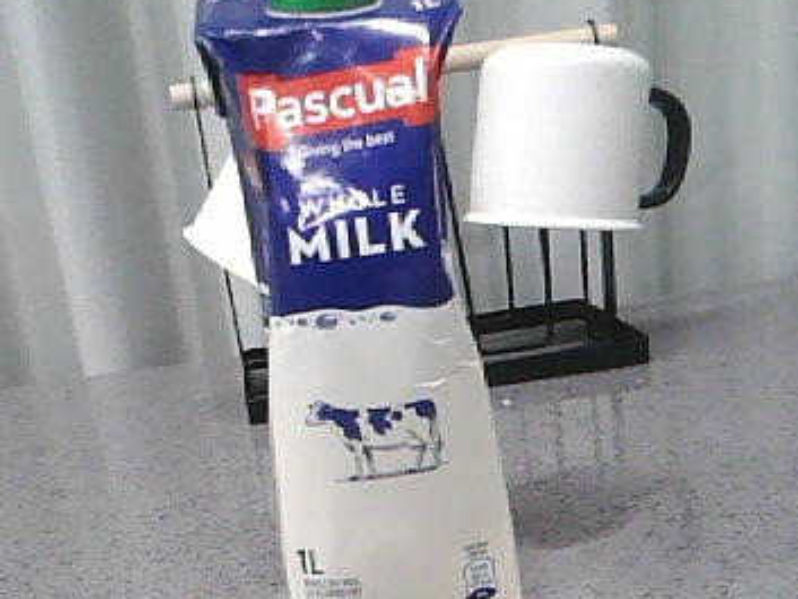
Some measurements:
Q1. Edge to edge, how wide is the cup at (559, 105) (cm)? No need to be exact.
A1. Around 9 centimeters

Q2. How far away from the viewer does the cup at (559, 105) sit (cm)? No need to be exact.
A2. Around 54 centimeters

